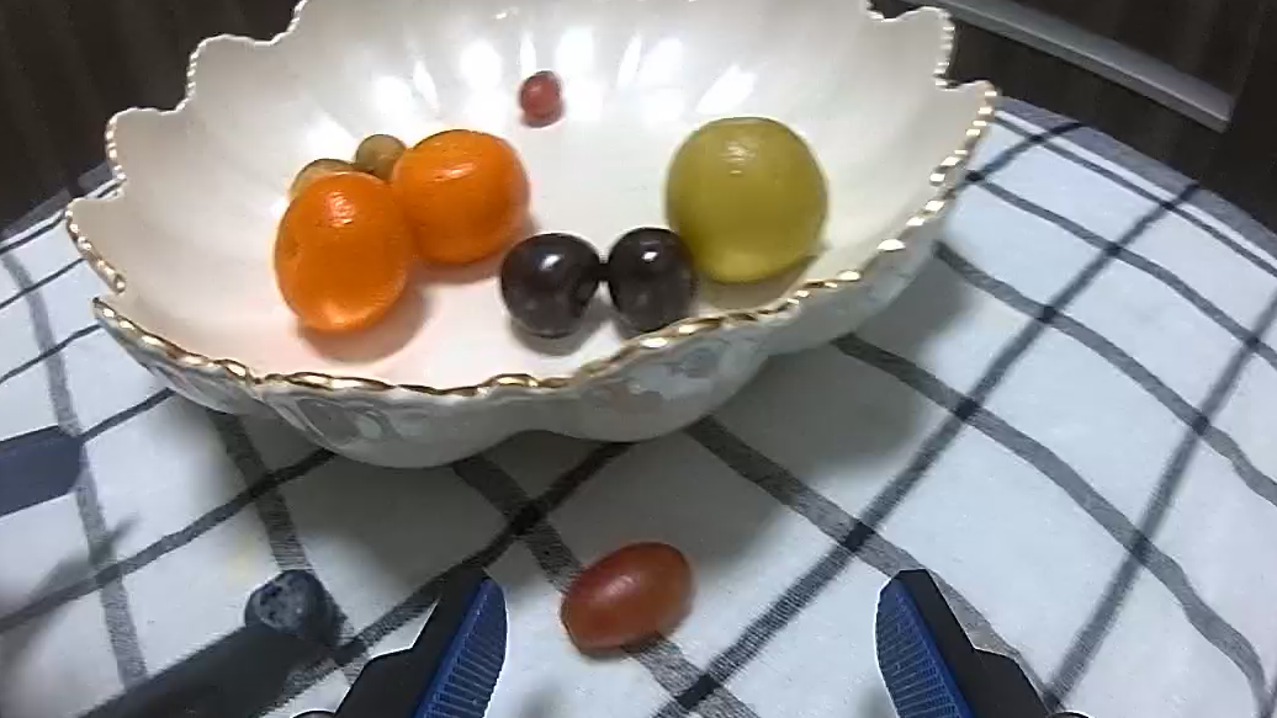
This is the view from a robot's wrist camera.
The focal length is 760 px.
Would the horizontal pixel coordinate of the centre be larger than that of the blueberry?
Yes.
If I nudge the blueberry closer to the red grape @ (625, 596), which way does it travel in the photo, right or left?
Right.
